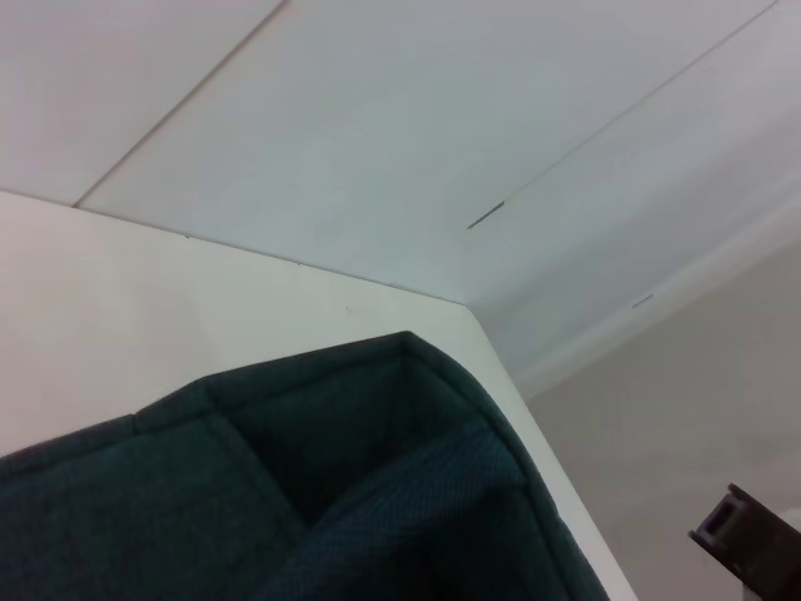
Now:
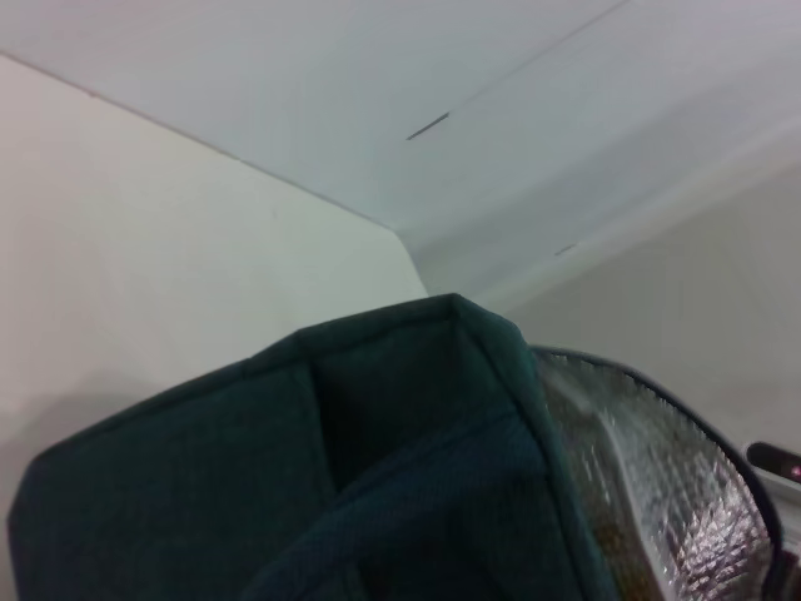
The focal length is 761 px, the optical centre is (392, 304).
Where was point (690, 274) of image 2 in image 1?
[775, 314]
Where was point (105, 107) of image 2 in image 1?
[200, 242]
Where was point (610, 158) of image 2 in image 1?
[672, 216]
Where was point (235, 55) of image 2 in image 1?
[307, 187]
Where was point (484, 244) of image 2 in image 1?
[556, 305]
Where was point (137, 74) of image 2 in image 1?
[225, 214]
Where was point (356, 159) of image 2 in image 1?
[421, 250]
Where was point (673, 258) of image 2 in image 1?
[757, 298]
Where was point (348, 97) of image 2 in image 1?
[409, 203]
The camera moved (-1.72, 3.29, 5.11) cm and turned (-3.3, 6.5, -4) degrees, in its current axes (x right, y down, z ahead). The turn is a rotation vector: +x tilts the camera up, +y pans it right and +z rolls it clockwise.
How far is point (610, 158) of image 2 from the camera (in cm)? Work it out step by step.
Same point in image 1: (672, 216)
Lens distortion: small
With the camera's turn undone = (672, 216) rotated by (3.3, -6.5, 4) degrees = (586, 191)
Parallax in y = 191 − 158 = 33 px
Pixels from centre = 191 − 304 = -113 px
Depth = (focal length × move down − pixels from centre × move ahead) ÷ parallax = (761 × 3.29 − (-113) × 5.11) ÷ 33 = (2503.69 − (-577.43)) ÷ 33 = 3081.12 ÷ 33 = 93.4 cm
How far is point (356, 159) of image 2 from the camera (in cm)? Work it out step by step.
Same point in image 1: (421, 250)
Lens distortion: small
With the camera's turn undone = (421, 250) rotated by (3.3, -6.5, 4) degrees = (340, 205)
Parallax in y = 205 − 159 = 46 px
Pixels from centre = 205 − 304 = -99 px
Depth = (focal length × move down − pixels from centre × move ahead) ÷ parallax = (761 × 3.29 − (-99) × 5.11) ÷ 46 = (2503.69 − (-505.89)) ÷ 46 = 3009.58 ÷ 46 = 65.4 cm
